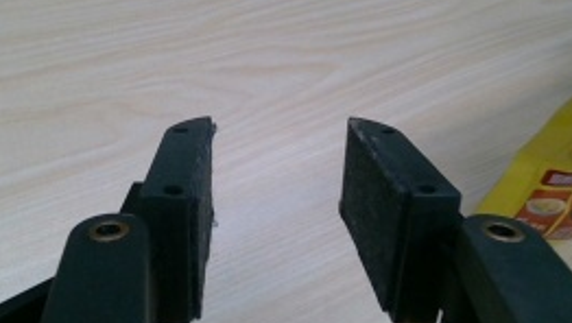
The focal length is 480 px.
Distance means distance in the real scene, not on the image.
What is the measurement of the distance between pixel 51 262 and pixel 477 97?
0.24 m

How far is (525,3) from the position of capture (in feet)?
1.18

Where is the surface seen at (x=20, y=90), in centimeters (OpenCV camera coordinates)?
(-12.7, -3.4, 21.7)

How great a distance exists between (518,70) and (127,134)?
0.24 meters

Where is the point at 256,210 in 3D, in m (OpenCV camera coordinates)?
(-0.013, 0.021, 0.202)

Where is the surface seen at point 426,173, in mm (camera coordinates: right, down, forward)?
(25, 2, 88)

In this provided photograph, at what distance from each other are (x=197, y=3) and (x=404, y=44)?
0.13 m

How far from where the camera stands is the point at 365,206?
0.327ft

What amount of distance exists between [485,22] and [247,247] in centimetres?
24.4

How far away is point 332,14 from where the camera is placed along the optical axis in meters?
0.30

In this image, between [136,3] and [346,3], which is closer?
[136,3]

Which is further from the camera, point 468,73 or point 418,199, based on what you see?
point 468,73

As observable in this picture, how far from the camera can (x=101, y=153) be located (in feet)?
0.67

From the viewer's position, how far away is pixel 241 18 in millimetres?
284

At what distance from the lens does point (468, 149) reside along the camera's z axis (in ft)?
0.82

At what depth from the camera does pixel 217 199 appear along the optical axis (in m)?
0.20

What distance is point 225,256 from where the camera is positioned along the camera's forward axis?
0.19 m

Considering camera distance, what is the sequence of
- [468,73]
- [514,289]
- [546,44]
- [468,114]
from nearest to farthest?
1. [514,289]
2. [468,114]
3. [468,73]
4. [546,44]

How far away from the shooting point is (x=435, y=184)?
0.277ft

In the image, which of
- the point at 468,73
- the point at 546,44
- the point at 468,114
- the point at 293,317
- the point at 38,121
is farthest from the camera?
the point at 546,44

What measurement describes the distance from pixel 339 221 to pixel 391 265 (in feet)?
0.40

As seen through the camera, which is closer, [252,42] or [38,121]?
[38,121]

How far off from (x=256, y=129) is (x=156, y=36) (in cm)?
8.5
